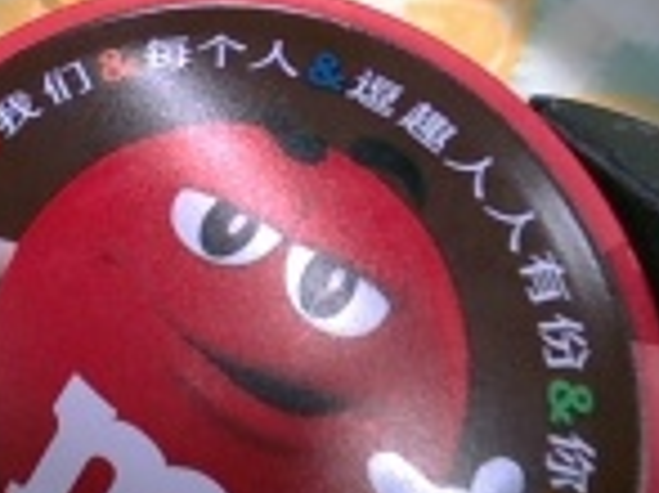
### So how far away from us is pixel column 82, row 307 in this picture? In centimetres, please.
7 cm.

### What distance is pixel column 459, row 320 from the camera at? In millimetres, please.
72 mm.

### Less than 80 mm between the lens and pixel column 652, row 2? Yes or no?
No.

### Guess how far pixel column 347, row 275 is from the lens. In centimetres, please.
7 cm.

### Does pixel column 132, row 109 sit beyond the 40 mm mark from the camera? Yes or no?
Yes.

